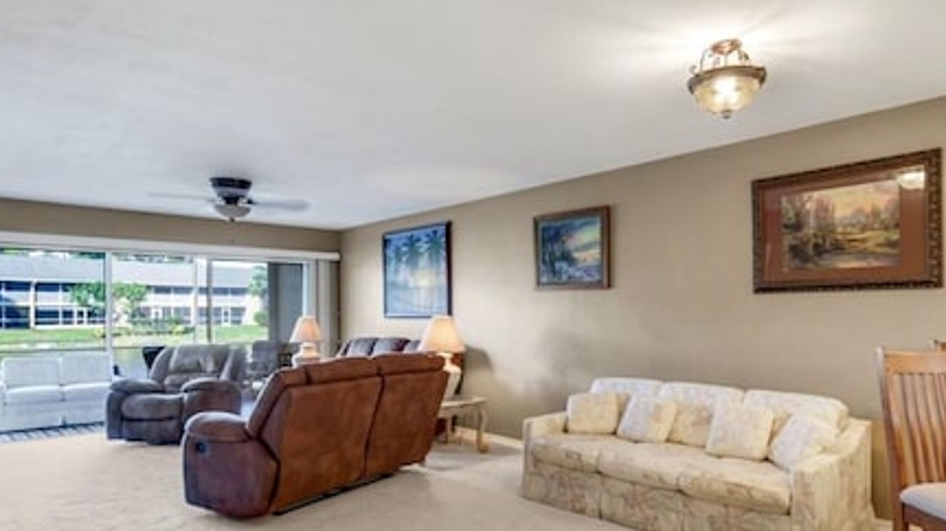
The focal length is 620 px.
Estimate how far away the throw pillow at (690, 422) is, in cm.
394.3
